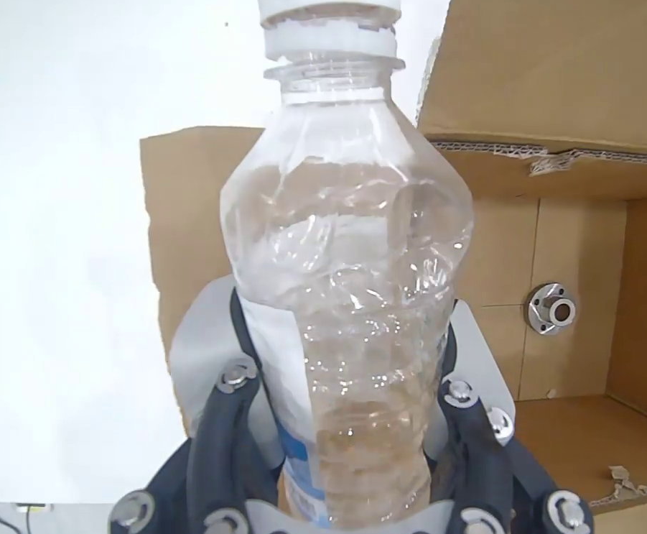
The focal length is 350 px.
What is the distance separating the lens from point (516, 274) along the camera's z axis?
1.027 feet

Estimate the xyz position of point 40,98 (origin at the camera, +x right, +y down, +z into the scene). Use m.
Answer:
(-0.242, -0.144, 0.309)

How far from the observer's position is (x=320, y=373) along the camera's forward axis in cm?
8.3

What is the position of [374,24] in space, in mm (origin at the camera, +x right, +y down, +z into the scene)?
(11, -51, 75)

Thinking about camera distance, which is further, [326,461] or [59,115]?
[59,115]

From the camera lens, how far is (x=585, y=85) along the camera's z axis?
0.142 metres

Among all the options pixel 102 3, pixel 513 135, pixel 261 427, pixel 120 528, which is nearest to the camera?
pixel 120 528

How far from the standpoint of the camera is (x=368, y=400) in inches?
3.33

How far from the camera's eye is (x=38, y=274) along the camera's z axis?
317 mm

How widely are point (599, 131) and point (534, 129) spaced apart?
3.4cm

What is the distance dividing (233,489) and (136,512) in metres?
0.021

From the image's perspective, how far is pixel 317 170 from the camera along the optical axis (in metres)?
0.075

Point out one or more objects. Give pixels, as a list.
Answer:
- clear bottle [345,225]

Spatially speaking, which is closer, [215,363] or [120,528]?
[120,528]

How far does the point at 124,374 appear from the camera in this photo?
32.7cm

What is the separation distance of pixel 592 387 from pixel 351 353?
38.7 centimetres

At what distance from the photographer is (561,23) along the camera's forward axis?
0.124 meters

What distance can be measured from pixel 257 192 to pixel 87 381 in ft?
1.136
